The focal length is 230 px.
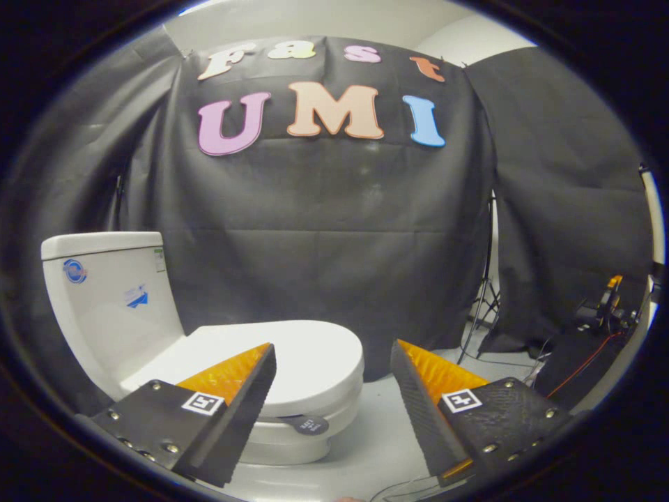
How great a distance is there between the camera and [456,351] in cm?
97.1

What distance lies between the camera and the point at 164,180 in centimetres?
68.9

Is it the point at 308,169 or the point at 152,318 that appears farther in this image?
the point at 308,169

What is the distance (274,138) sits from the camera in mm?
733

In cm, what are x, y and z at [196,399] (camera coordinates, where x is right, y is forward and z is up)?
(-5.6, 5.9, -6.7)

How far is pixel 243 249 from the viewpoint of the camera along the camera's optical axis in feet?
2.461

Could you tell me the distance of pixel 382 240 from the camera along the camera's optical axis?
0.787 metres

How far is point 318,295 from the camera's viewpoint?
2.573 feet

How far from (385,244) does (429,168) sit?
1.301 ft

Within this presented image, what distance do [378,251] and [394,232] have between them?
0.312ft

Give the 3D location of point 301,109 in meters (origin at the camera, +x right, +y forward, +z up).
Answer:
(-0.127, 0.709, 0.619)

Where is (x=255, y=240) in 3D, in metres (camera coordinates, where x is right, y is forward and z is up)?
(-0.271, 0.752, 0.041)

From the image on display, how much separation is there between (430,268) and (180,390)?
34.03 inches

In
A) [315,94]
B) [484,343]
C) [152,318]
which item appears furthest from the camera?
[484,343]

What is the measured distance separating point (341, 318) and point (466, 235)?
2.065 ft

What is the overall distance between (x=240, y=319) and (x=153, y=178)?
74.7cm

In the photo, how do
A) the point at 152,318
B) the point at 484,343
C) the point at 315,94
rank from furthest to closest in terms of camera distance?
the point at 484,343
the point at 315,94
the point at 152,318

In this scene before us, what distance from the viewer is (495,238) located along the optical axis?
0.961 metres

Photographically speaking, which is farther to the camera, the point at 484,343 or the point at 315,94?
the point at 484,343

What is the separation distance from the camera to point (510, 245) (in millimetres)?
856

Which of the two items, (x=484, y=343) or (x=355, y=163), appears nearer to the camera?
(x=355, y=163)

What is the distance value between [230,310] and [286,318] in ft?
0.711

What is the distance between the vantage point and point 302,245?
77.0cm
